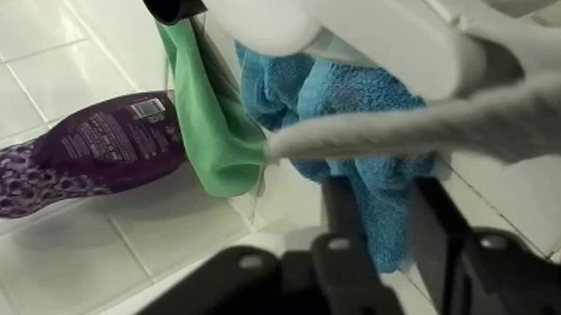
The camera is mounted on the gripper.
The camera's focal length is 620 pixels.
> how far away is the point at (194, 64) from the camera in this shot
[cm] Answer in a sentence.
In camera coordinates, the point at (194, 64) has a depth of 50.7 centimetres.
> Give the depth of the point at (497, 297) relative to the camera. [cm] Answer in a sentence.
The camera sees the point at (497, 297) at a depth of 10.3 centimetres.
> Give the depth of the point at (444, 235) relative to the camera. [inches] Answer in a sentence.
The range from the camera to the point at (444, 235) is 5.4 inches.
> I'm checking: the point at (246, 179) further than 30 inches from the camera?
no
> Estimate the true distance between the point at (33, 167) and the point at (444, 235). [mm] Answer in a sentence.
The distance from the point at (33, 167) to the point at (444, 235) is 471 millimetres.
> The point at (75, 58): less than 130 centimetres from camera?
yes
